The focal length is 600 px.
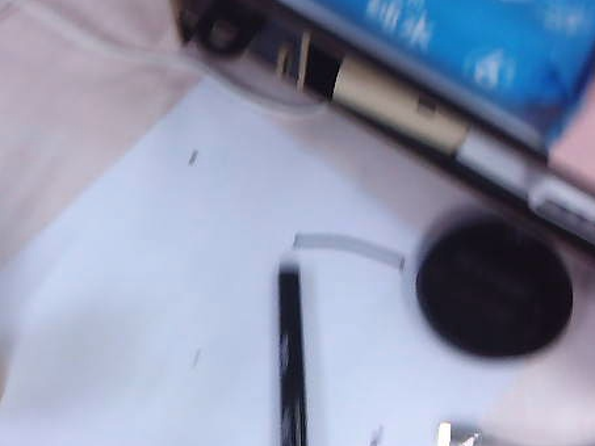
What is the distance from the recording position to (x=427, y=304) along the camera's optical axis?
0.406m

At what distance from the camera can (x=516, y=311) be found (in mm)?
410

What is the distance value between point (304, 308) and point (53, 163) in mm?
212

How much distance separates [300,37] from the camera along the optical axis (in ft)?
1.200

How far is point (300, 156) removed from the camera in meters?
0.446

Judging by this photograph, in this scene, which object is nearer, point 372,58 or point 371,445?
point 372,58

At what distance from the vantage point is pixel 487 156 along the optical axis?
0.390 m

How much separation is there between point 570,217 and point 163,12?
329 mm

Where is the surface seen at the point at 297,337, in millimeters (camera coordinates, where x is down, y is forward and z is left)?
(77, 396, 0)

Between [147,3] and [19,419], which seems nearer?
[19,419]

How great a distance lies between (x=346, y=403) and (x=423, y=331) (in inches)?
2.88

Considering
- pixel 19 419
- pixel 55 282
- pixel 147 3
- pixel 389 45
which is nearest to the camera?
pixel 389 45

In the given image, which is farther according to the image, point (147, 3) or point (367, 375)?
point (147, 3)

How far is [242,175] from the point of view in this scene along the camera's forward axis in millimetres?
439

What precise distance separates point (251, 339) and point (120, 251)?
0.368ft

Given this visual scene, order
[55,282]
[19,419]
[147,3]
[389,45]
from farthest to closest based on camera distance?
[147,3], [55,282], [19,419], [389,45]

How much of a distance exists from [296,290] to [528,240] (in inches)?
6.35

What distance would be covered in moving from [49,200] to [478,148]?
29.7 cm

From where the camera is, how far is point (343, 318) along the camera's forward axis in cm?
41.4

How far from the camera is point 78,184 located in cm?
42.8

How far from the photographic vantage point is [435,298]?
40.7cm

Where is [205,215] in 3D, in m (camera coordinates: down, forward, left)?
(-0.005, 0.428, 0.066)

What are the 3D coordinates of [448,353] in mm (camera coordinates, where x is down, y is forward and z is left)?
(89, 412, -103)
